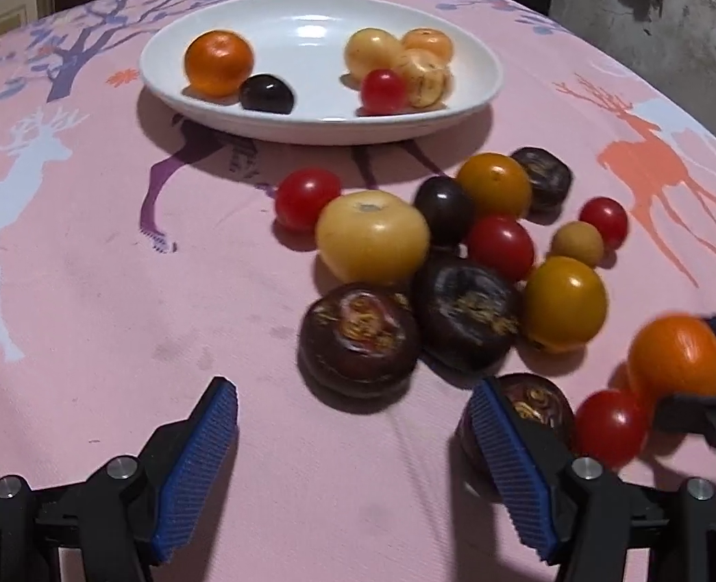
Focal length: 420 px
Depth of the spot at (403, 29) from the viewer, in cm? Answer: That's 32.9 cm.
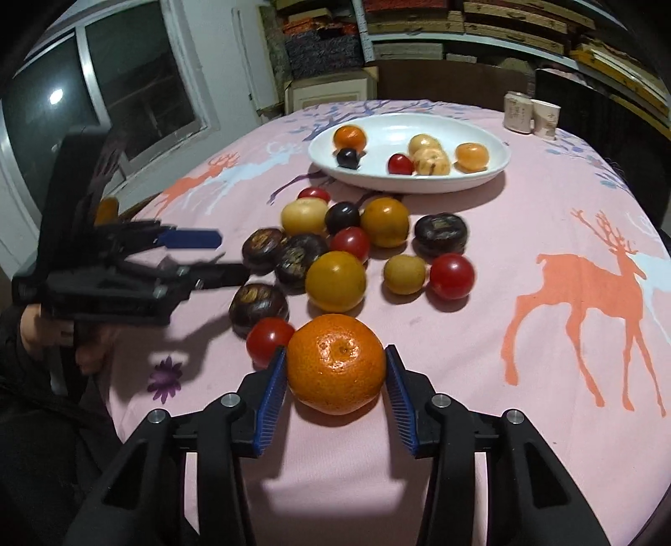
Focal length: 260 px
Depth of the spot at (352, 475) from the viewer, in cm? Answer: That's 9.8 cm.
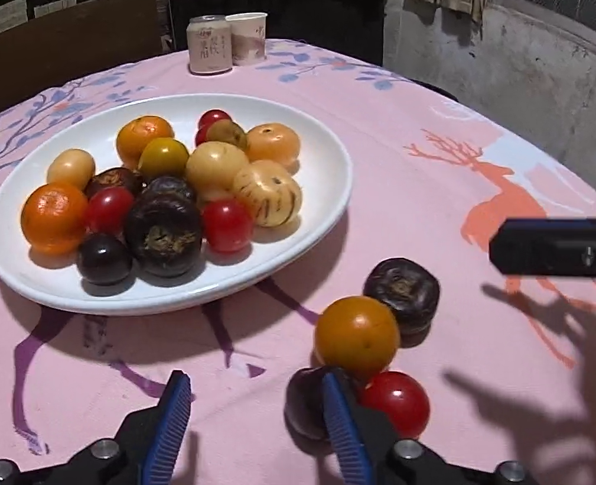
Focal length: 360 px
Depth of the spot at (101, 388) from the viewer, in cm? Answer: That's 14.3 cm.
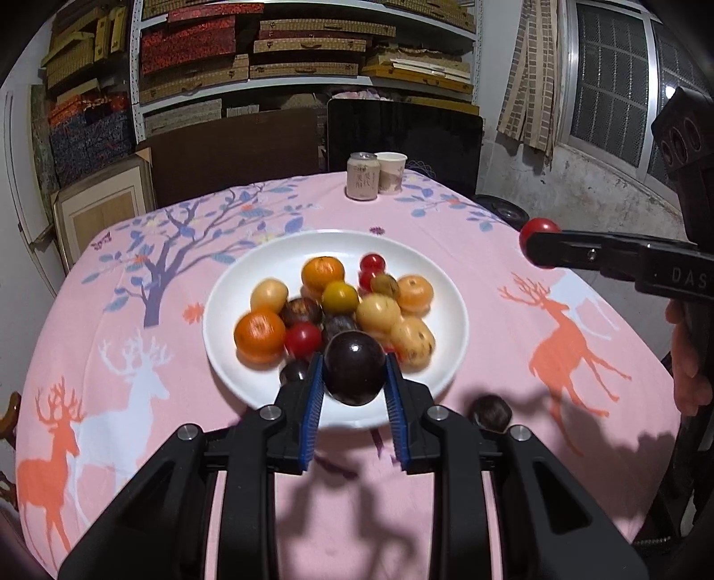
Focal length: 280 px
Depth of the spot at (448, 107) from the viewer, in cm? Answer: That's 125.8 cm.
